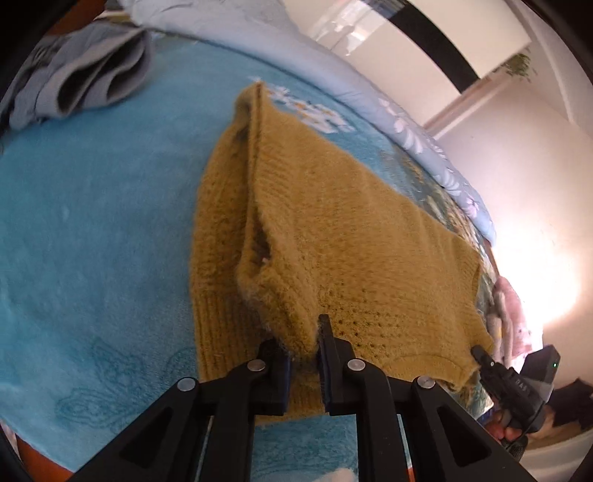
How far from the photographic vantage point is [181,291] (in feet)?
0.384

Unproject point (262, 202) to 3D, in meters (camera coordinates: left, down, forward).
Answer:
(0.018, -0.030, 0.112)

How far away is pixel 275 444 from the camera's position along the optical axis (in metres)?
0.103

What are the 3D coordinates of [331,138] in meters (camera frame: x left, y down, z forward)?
(-0.050, -0.185, 0.308)

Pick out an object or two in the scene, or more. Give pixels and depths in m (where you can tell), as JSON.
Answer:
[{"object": "crumpled grey-blue garment", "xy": [86, 81]}, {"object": "mustard-yellow knitted sweater", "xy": [333, 230], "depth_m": 0.150}, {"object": "blue patterned bedspread", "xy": [93, 222]}]

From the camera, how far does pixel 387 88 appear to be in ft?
3.978

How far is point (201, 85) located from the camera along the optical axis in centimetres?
21.1

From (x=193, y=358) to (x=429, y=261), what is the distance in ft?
0.750

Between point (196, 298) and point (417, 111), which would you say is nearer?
point (196, 298)

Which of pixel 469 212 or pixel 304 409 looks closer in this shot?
pixel 304 409

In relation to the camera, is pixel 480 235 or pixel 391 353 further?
pixel 480 235

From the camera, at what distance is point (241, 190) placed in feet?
0.429

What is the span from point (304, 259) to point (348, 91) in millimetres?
504

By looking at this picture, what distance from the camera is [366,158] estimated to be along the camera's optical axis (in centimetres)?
34.5

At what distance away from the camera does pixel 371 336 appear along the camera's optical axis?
0.134m

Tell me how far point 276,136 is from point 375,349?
0.154 m

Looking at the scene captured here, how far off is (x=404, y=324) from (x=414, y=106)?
1875mm

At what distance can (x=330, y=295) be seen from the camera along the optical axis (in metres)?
0.130
